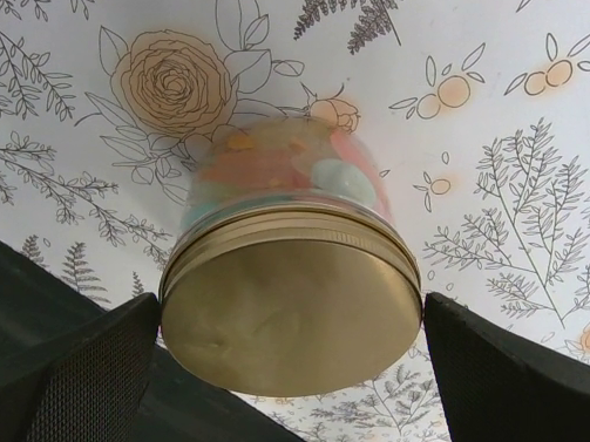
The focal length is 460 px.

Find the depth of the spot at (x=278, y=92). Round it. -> I'd say 16 cm.
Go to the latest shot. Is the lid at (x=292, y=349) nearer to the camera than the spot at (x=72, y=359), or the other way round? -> Should be the spot at (x=72, y=359).
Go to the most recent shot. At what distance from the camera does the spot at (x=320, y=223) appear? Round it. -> About 12 cm.
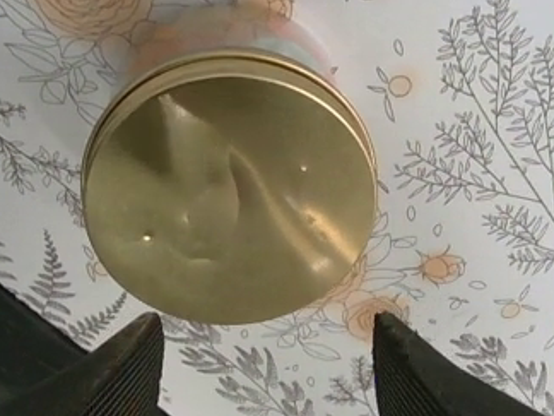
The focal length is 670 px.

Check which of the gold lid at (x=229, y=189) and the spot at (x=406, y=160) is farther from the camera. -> I'd go with the spot at (x=406, y=160).
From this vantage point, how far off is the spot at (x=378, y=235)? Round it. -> I'd estimate 28 cm.
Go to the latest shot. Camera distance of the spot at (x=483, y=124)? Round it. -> Roughly 26 cm.
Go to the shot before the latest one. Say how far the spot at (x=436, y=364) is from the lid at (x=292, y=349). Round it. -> Looks like 4 cm.
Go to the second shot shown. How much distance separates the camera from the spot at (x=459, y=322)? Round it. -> Roughly 32 cm from the viewpoint.
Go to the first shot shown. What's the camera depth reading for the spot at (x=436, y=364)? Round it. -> About 13 cm.
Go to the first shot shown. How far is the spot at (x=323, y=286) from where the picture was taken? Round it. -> It's roughly 13 cm from the lens.
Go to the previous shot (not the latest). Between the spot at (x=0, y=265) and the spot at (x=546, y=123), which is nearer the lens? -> The spot at (x=546, y=123) is the nearer one.
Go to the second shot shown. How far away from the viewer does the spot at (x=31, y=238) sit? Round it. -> Around 27 cm.
